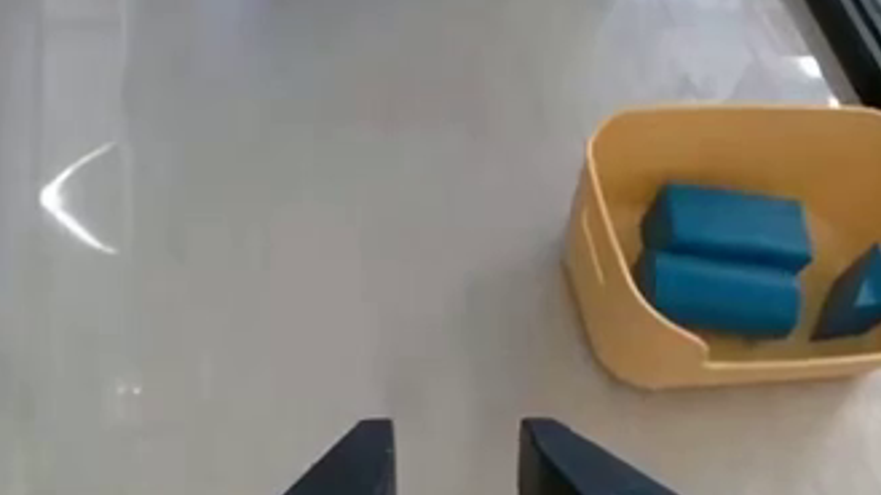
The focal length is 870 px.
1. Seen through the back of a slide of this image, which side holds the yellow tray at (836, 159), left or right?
left
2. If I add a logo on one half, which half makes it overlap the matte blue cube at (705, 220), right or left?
right
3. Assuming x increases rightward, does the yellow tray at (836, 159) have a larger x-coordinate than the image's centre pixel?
yes
